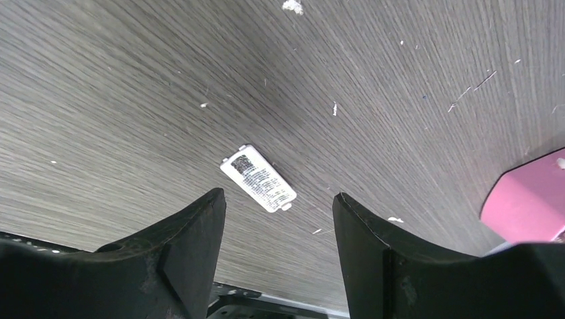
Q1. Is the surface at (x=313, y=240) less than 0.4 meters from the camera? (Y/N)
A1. Y

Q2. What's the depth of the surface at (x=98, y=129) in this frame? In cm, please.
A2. 13.8 centimeters or so.

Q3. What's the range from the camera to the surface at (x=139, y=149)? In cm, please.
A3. Looks like 15.1 centimeters.

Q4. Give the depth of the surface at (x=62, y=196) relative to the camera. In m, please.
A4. The camera is 0.155 meters from the surface at (x=62, y=196).

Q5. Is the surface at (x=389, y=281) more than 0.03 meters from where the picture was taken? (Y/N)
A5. Y

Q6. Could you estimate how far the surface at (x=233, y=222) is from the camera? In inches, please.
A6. Somewhere near 8.4 inches.

